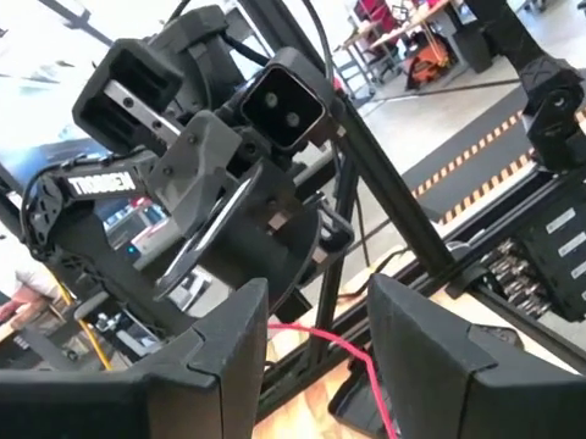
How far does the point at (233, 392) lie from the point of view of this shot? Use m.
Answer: Somewhere near 0.061m.
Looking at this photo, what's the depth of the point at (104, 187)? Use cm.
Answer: It's 39.8cm away.
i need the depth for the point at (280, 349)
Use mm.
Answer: The point at (280, 349) sits about 693mm away.
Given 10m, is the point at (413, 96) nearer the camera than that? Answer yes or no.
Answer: yes
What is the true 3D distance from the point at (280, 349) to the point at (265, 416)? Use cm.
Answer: Close to 13.7cm.
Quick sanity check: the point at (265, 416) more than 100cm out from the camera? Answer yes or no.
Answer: no
